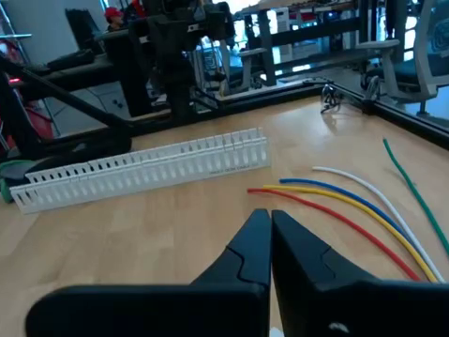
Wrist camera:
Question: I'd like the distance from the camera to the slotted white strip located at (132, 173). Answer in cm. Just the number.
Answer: 46.1

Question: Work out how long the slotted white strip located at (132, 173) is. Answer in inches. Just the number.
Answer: 15.3

